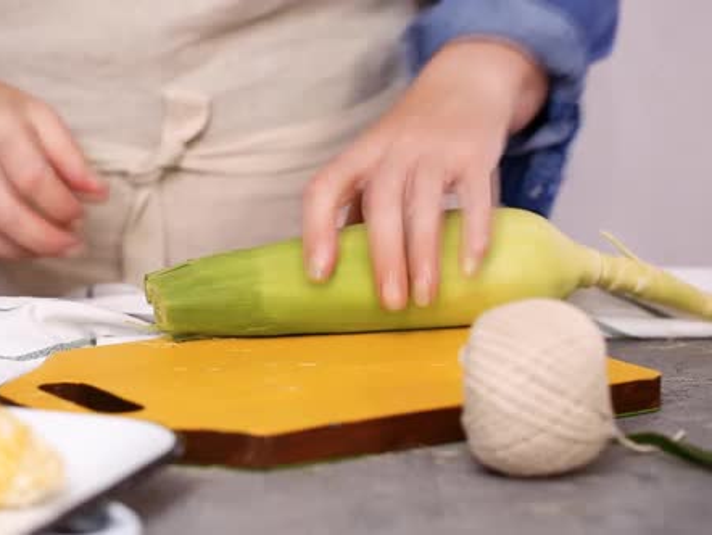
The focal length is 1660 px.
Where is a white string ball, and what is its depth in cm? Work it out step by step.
Position in the image: (537, 389)
Opposite edges: (530, 300), (542, 474)
Size in pixels = sqrt((542 - 530)^2 + (474 - 300)^2) = 174 px
True size ≈ 7.3 cm
Distance from the camera = focal length * true size / size in pixels = 1660 * 7.3 / 174 = 69.6 cm
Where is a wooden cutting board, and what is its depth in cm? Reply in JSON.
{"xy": [287, 392], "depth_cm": 78.7}
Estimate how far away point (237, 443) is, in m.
0.719
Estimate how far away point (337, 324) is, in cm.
93.7
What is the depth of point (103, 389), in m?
0.818
